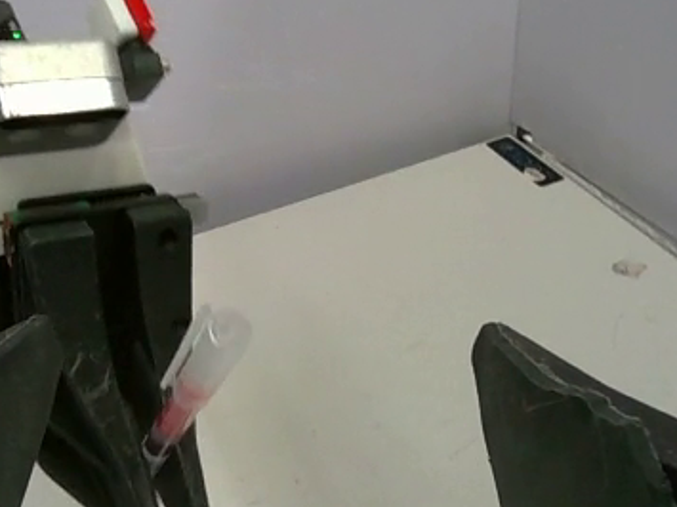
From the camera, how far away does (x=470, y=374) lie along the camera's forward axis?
2.120ft

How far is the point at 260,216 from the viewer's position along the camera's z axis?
0.84 meters

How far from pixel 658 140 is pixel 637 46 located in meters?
0.10

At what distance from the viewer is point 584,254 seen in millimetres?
759

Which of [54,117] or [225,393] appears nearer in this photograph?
[54,117]

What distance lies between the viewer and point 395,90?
2.901 feet

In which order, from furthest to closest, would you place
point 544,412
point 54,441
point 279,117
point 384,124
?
point 384,124
point 279,117
point 54,441
point 544,412

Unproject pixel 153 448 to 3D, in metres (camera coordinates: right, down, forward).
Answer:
(-0.060, 0.063, 0.239)

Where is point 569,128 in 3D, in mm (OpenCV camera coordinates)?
(268, -146, 885)

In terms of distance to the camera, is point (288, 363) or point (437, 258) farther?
point (437, 258)

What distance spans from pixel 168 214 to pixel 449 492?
1.260 ft

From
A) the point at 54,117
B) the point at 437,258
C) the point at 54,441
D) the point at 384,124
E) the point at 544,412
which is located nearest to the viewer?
the point at 544,412

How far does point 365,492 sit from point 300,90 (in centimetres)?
45.3

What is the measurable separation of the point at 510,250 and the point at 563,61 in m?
0.24

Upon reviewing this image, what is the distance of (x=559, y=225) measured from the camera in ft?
2.61

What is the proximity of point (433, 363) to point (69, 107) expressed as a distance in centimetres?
48.9

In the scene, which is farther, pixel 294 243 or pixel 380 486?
pixel 294 243

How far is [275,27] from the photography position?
77.4 centimetres

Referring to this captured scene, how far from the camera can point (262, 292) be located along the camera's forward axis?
2.430 feet

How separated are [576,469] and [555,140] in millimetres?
856

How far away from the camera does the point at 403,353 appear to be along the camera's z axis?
66.8 cm

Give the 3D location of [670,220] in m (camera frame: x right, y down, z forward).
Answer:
(0.344, -0.035, 0.794)

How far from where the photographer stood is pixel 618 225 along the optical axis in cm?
79.1
